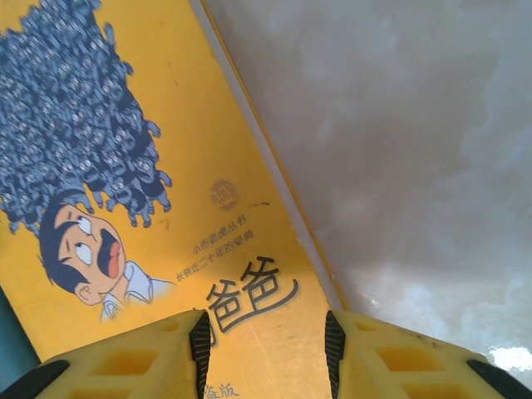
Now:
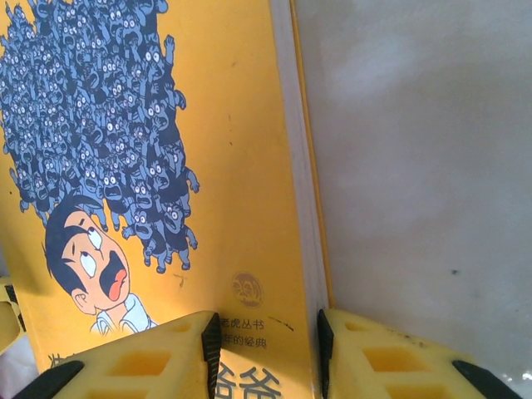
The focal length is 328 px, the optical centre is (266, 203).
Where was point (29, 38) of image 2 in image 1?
out of view
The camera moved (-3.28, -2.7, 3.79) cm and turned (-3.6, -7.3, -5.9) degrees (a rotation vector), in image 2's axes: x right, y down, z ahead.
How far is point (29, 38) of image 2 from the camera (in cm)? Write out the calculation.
Match in image 1: out of view, so can't triangulate
Depth by eye: about 11.2 cm
